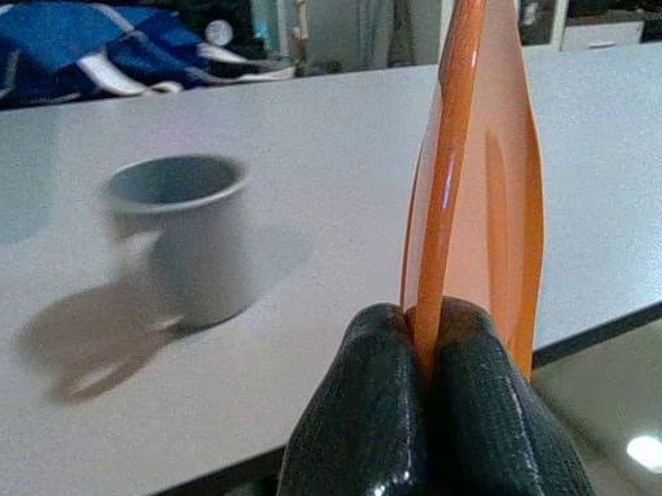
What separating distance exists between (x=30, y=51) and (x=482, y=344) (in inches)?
36.13

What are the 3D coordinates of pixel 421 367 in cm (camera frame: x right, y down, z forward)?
(1.3, 1.7, 7.4)

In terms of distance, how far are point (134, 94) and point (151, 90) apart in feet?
0.095

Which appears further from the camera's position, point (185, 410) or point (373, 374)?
point (185, 410)

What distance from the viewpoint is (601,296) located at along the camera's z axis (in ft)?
1.050

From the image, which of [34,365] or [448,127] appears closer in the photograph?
[448,127]

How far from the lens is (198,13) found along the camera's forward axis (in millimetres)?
1090

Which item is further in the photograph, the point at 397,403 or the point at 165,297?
the point at 165,297

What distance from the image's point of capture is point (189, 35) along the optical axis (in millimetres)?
994

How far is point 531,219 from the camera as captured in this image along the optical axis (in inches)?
8.54

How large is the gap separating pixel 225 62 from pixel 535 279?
88.7 cm

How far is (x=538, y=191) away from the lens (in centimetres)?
21.9

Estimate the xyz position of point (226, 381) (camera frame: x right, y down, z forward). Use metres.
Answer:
(-0.054, 0.070, 0.279)

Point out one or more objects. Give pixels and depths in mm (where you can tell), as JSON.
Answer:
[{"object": "plate", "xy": [476, 193]}, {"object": "mug", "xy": [189, 233], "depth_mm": 284}]

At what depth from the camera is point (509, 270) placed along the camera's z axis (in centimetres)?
20.6

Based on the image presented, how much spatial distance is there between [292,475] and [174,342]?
0.862 ft

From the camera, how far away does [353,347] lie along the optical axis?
2.84 inches

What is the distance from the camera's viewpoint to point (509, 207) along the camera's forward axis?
0.198 metres
